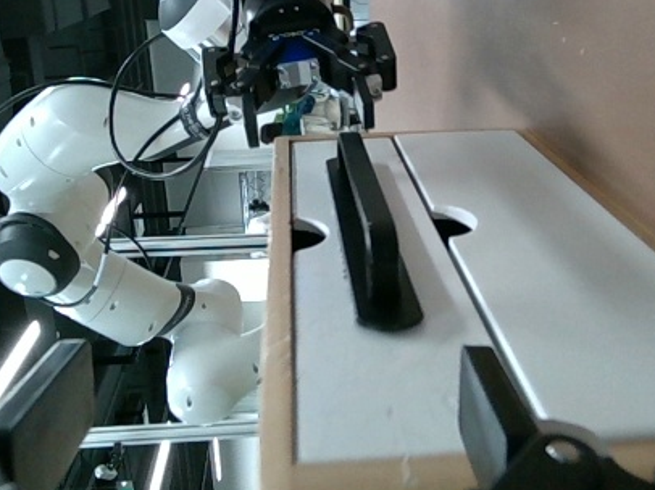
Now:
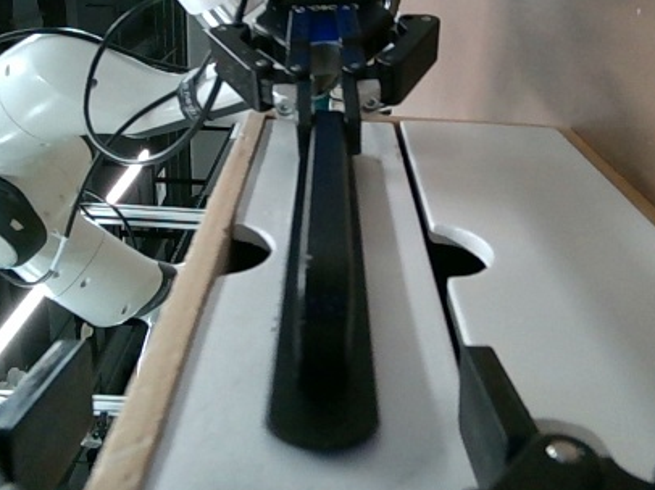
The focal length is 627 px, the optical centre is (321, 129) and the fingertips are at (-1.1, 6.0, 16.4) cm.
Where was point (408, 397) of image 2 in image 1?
[437, 300]
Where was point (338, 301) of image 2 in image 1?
[391, 249]
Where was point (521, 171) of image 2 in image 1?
[491, 163]
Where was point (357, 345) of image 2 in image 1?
[403, 274]
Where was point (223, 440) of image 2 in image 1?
[334, 334]
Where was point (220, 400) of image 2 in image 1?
[324, 316]
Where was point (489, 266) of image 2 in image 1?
[474, 229]
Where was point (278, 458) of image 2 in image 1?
[368, 338]
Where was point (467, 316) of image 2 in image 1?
[464, 258]
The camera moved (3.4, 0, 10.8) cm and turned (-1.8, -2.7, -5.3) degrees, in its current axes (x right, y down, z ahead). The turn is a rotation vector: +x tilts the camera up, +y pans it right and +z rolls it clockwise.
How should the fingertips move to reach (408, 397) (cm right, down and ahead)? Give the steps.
Same point in image 1: (437, 300)
Lens distortion: small
Corrected for the turn = (437, 300) rotated by (1.8, 2.7, 5.3) degrees = (451, 292)
Shift in y = 292 - 397 = -105 px
Pixels from centre = 292 - 129 = 163 px
Depth = (focal length × move down - pixels from centre × move ahead) / shift = (627 × 0 - 163 × 10.8) / (-105) = (0 - 1760.4) / (-105) = -1760.4 / (-105) = 16.8 cm
Right of the camera = (x - centre x) × depth / focal length = (408 - 321) × 16.8 / 627 = 2.3 cm
Down from the camera = (y - centre y) × depth / focal length = (397 - 129) × 16.8 / 627 = 7.2 cm
Offset = (right, down, depth) - fingertips = (2.3, 7.2, 16.8) - (-1.1, 6.0, 16.4) = (3.4, 1.2, 0.4) cm
Would the fingertips close on that exact spot? maybe
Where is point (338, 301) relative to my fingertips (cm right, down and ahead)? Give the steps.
Same point in image 1: (391, 249)
Lens distortion: small
Corrected for the turn = (391, 249) rotated by (1.8, 2.7, 5.3) degrees = (410, 237)
Shift in x = 410 - 338 = 72 px
Pixels from centre = 410 - 321 = 89 px
Depth = (focal length × move right - pixels from centre × move ahead) / shift = (627 × 3.4 - 89 × 10.8) / 72 = (2131.8 - 961.2) / 72 = 1170.6 / 72 = 16.3 cm
Right of the camera = (x - centre x) × depth / focal length = (338 - 321) × 16.3 / 627 = 0.4 cm
Down from the camera = (y - centre y) × depth / focal length = (301 - 129) × 16.3 / 627 = 4.5 cm
Offset = (right, down, depth) - fingertips = (0.4, 4.5, 16.3) - (-1.1, 6.0, 16.4) = (1.5, -1.5, -0.1) cm
Would the fingertips close on that exact spot? maybe
